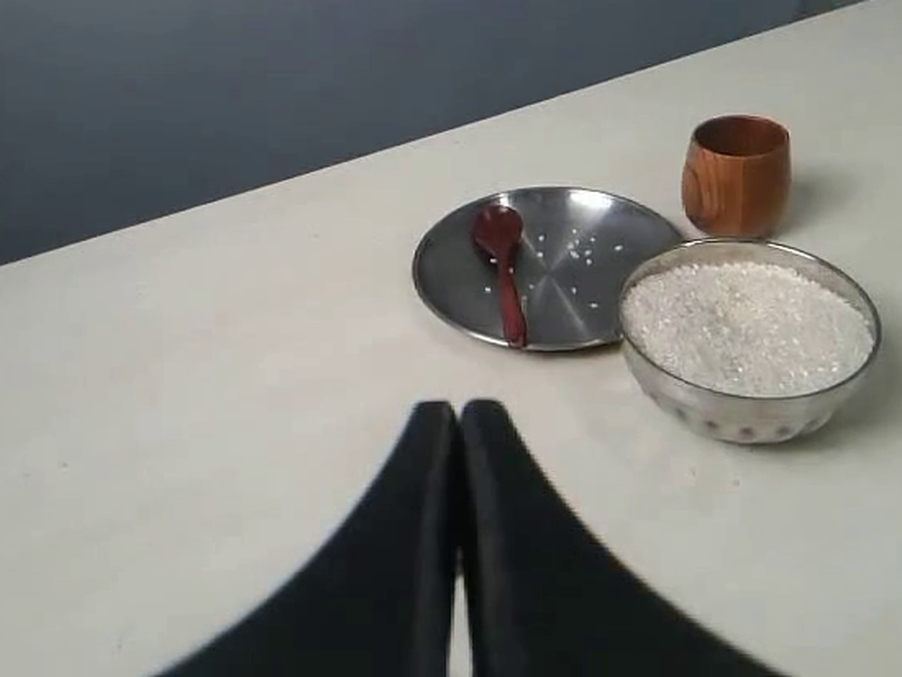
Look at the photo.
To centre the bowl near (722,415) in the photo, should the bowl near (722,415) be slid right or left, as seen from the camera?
Left.
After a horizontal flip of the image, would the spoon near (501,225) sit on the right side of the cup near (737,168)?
Yes.
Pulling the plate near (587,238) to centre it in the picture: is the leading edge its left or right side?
Left.
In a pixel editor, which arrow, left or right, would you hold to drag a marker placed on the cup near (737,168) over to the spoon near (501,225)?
Left.
